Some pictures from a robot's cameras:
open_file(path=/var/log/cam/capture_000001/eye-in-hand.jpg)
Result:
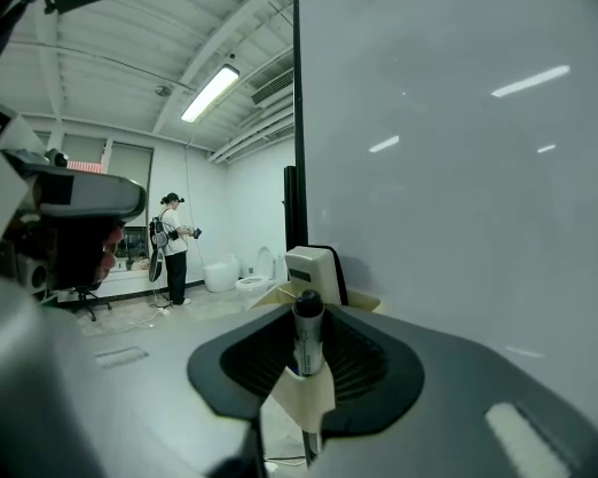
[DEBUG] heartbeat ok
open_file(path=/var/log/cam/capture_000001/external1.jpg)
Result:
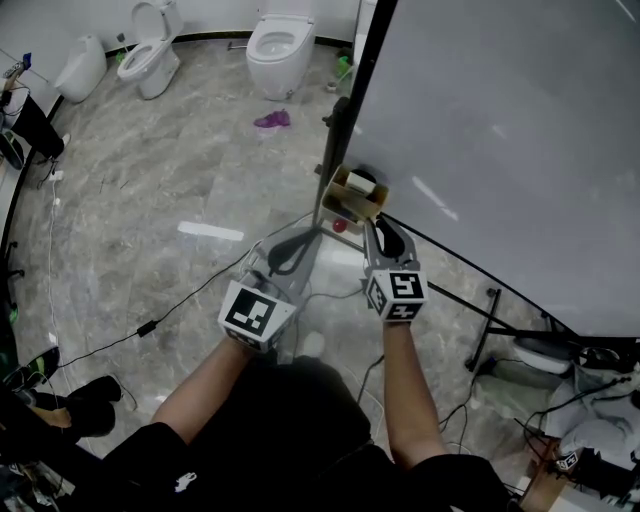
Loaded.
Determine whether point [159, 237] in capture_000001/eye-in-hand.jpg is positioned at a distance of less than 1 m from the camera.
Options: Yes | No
No
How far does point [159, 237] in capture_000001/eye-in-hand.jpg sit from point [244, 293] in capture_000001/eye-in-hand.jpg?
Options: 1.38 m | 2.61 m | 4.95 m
1.38 m
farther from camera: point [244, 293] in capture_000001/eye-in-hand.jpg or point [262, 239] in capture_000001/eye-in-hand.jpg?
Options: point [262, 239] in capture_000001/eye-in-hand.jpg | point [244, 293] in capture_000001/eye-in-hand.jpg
point [262, 239] in capture_000001/eye-in-hand.jpg
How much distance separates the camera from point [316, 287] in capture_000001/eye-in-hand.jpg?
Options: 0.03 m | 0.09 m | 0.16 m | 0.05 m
0.16 m
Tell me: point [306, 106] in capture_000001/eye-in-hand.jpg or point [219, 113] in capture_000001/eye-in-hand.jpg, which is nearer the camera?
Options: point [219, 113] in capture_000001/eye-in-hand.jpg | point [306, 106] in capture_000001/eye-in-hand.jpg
point [306, 106] in capture_000001/eye-in-hand.jpg
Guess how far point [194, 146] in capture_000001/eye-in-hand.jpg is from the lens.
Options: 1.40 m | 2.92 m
2.92 m
